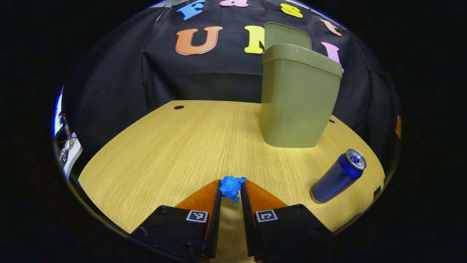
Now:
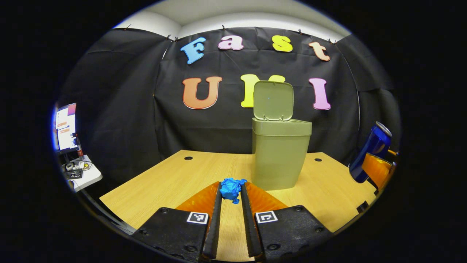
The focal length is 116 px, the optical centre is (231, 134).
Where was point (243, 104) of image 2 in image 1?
[247, 50]
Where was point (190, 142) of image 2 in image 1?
[182, 90]
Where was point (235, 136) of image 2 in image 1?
[237, 85]
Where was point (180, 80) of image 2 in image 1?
[173, 33]
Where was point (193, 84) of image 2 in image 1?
[188, 34]
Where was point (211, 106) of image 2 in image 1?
[208, 50]
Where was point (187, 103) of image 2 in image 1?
[180, 50]
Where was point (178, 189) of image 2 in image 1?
[159, 145]
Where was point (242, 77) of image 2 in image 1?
[246, 27]
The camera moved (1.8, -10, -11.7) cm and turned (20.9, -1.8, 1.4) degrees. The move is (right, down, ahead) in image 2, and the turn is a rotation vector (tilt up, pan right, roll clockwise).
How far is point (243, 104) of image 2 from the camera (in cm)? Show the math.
Same point in image 1: (247, 50)
Lens distortion: too large to triangulate
Estimated depth ≈ 78.2 cm
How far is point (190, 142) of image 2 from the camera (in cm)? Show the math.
Same point in image 1: (182, 90)
Lens distortion: too large to triangulate
Estimated depth ≈ 82.8 cm
